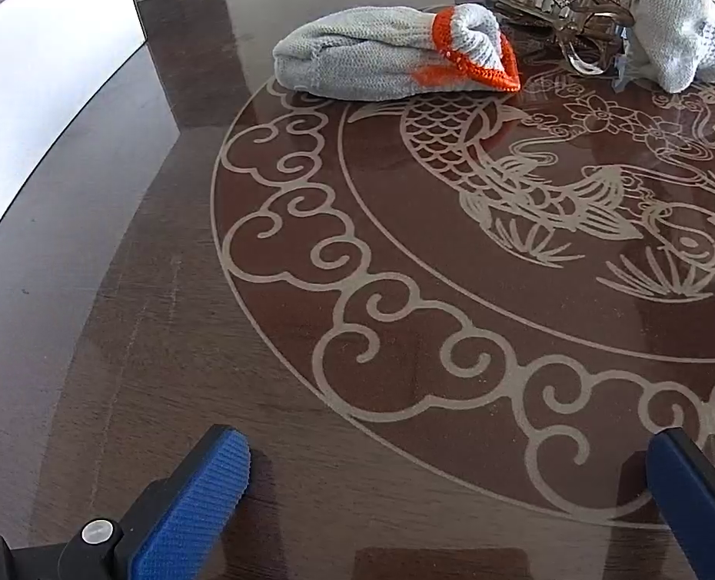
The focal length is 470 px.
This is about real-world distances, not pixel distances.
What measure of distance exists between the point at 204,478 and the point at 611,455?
0.323 ft

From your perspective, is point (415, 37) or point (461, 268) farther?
point (415, 37)

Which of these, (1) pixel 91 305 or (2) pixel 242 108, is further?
(2) pixel 242 108

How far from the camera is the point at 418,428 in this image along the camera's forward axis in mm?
117

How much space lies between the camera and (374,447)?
11.6 centimetres

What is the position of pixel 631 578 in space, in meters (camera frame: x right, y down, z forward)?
(0.062, 0.070, 0.084)

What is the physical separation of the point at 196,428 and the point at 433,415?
6.7 centimetres

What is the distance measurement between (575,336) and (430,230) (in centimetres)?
5.9

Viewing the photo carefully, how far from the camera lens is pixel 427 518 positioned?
0.103 metres

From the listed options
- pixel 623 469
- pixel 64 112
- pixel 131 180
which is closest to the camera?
pixel 623 469

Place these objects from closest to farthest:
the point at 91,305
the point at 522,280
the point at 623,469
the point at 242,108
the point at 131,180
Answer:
1. the point at 623,469
2. the point at 522,280
3. the point at 91,305
4. the point at 131,180
5. the point at 242,108

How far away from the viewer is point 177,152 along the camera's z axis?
0.686 ft

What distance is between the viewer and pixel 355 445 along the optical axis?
0.117m

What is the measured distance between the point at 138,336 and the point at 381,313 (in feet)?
0.273

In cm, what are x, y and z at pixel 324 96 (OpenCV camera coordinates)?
(-1.9, -9.3, 21.7)

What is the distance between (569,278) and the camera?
137 mm

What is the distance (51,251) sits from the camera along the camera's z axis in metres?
0.185

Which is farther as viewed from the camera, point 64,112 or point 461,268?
point 64,112

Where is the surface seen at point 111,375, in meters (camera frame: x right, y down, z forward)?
(-0.083, 0.027, 0.141)

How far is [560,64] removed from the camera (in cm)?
21.6

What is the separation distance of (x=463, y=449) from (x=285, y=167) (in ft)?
0.425

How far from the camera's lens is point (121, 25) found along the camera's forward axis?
11.32 inches

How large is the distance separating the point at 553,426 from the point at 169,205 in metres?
0.165
